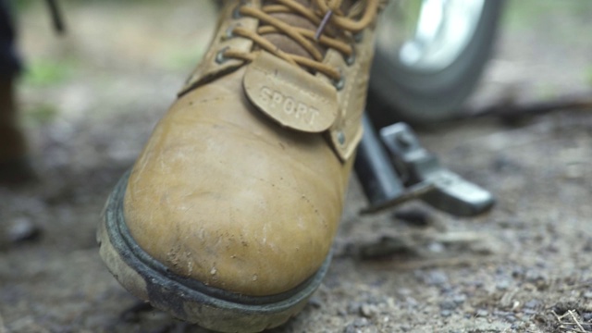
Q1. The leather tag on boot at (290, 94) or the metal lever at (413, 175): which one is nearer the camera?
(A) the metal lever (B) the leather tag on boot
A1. B

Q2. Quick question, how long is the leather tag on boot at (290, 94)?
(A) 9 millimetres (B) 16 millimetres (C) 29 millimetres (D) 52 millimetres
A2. D

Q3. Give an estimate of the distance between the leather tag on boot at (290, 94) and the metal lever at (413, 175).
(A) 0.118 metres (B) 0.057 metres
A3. A

